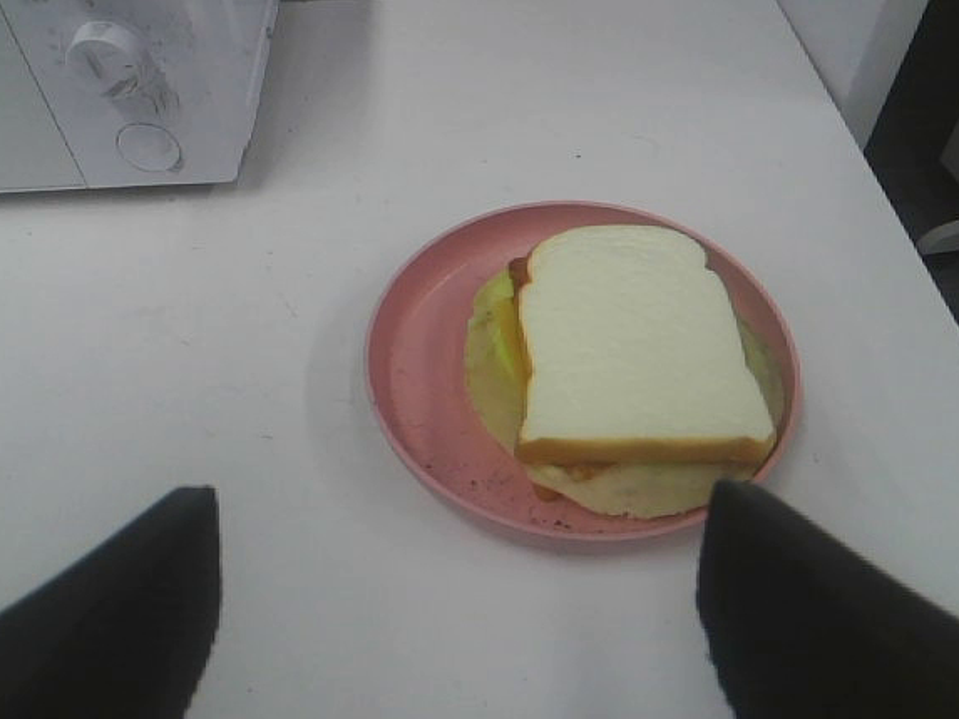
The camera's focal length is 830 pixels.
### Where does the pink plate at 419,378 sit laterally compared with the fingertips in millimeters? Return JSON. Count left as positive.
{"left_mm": 15}

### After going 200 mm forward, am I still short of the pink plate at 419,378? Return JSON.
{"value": true}

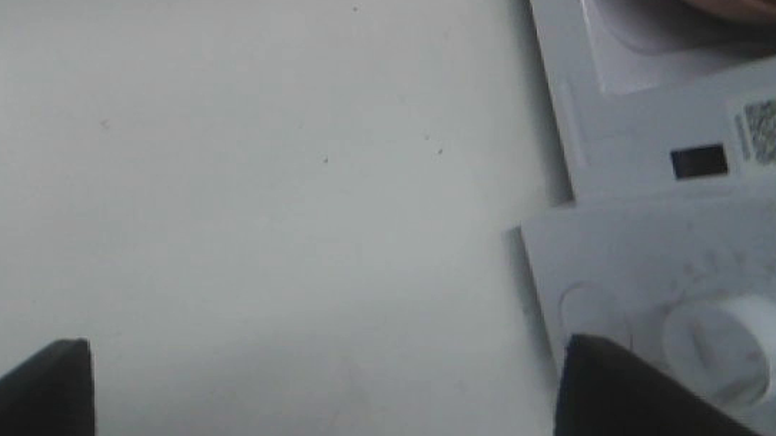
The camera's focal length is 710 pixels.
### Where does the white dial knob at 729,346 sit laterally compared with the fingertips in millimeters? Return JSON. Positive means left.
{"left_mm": -125}

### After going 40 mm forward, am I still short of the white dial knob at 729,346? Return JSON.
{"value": true}

